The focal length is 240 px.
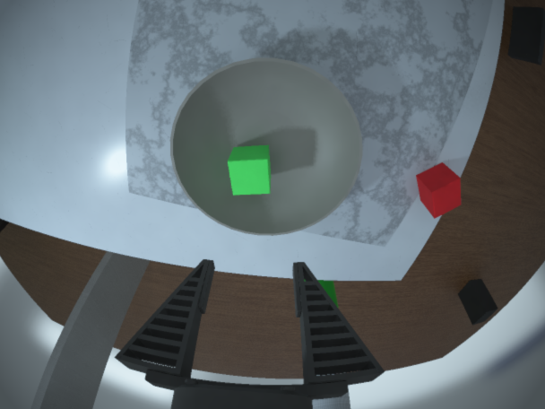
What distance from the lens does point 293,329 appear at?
7.401ft

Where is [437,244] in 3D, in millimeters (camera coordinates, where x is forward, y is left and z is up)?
(1551, -1302, -317)

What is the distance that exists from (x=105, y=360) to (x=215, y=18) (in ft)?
5.23

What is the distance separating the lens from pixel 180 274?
1.76m

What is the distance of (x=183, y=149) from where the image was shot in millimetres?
225

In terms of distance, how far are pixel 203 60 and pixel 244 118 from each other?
76mm

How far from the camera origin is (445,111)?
0.22m

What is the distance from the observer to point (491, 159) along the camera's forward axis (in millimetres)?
1119

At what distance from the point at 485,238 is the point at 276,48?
2379mm

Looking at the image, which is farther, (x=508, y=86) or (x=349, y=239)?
(x=508, y=86)

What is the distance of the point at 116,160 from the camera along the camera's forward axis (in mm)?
267

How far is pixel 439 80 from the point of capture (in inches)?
7.88

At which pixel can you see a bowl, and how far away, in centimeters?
(275, 119), 23.6 centimeters

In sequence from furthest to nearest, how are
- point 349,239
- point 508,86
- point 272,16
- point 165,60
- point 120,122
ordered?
point 508,86, point 349,239, point 120,122, point 165,60, point 272,16

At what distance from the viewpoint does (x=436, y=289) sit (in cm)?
192.2

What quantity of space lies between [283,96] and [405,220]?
24.7cm

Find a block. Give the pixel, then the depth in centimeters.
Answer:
(250, 169), 22.5 centimeters

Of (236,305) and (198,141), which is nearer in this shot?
(198,141)

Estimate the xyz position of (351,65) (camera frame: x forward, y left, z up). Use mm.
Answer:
(204, -80, 139)
